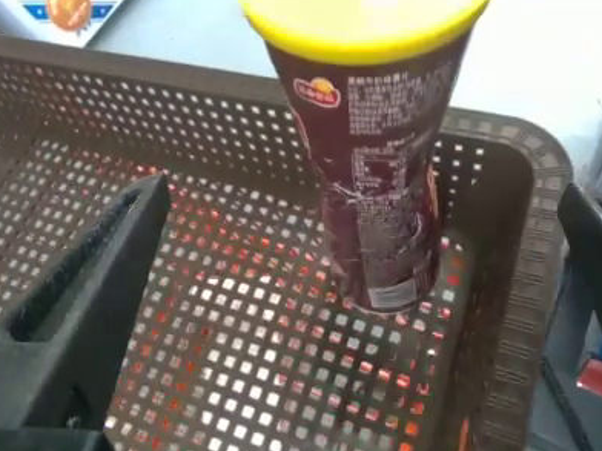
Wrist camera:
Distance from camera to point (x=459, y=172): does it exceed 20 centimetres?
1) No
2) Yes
2)
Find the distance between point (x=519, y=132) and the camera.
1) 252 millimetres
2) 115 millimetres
1)
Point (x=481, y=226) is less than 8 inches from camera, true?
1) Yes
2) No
2)
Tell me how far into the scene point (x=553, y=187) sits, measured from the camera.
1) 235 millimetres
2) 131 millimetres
1)
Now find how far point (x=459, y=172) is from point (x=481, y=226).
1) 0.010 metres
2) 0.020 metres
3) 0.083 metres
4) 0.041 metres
4)
